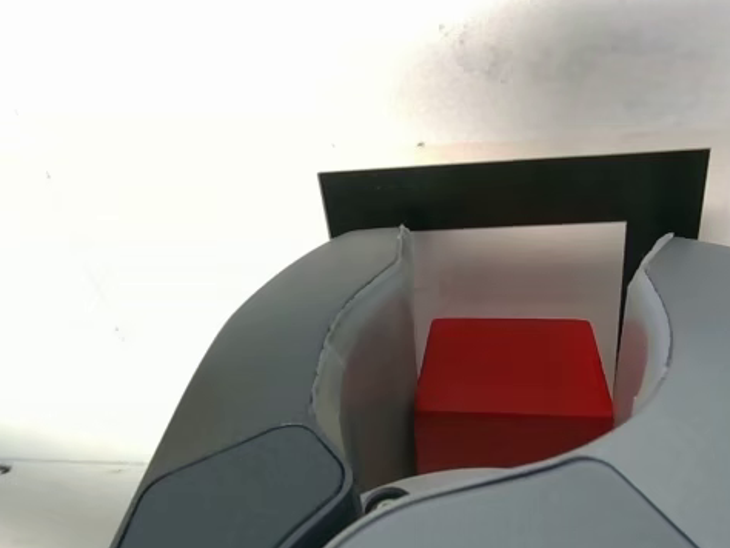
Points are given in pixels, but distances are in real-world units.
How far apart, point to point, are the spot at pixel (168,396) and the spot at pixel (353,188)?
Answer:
The distance from the spot at pixel (168,396) to the spot at pixel (353,188) is 11 cm.
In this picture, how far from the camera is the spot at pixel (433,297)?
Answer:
The spot at pixel (433,297) lies at roughly 17 cm from the camera.
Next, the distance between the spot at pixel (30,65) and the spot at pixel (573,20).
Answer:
A straight line from the spot at pixel (30,65) to the spot at pixel (573,20) would be 14 cm long.
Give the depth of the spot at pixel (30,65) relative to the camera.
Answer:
The spot at pixel (30,65) appears at a camera distance of 16 cm.
